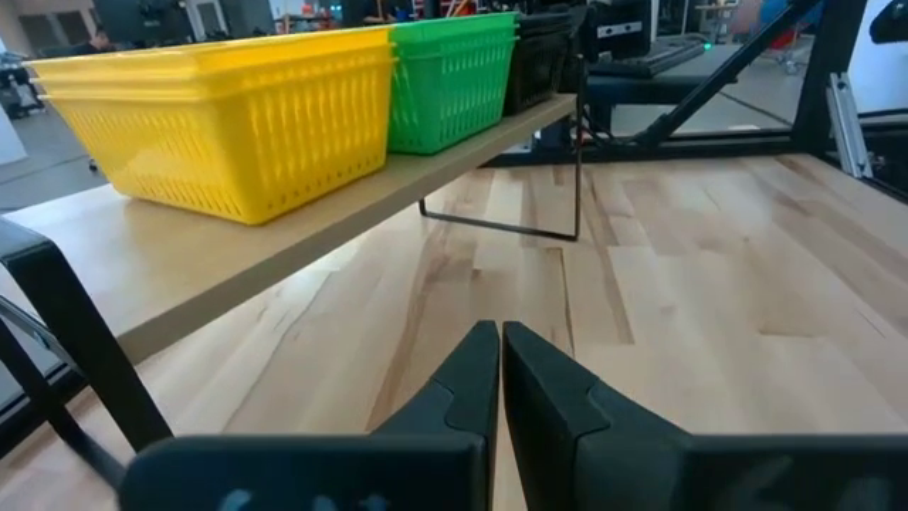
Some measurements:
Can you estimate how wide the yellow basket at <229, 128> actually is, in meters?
0.076 meters

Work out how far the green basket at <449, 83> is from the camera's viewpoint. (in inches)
11.2 inches

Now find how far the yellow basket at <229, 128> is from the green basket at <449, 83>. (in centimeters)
14.2 centimeters

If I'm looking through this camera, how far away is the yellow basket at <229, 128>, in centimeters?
19.0 centimeters

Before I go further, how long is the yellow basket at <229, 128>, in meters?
0.177 meters

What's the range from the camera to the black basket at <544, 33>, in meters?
0.385 meters

